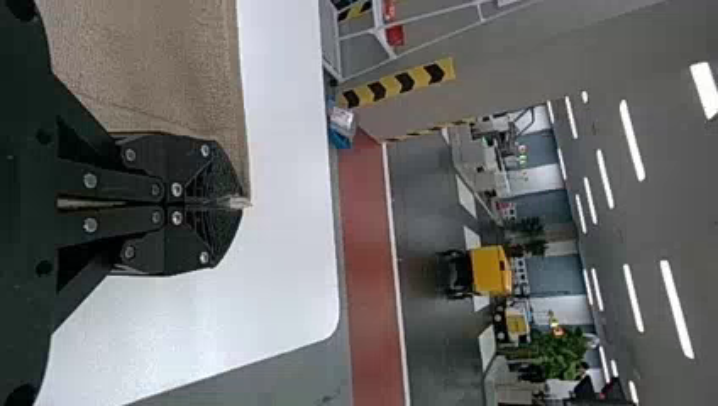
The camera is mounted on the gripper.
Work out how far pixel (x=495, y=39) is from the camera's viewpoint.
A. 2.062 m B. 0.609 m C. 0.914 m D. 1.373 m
A
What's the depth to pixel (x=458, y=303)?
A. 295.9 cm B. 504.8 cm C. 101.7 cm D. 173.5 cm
B
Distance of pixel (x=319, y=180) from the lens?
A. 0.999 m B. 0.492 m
B
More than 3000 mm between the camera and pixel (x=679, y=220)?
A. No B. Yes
B
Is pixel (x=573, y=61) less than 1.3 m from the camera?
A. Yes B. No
B
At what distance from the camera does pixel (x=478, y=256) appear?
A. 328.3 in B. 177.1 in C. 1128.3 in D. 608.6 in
B
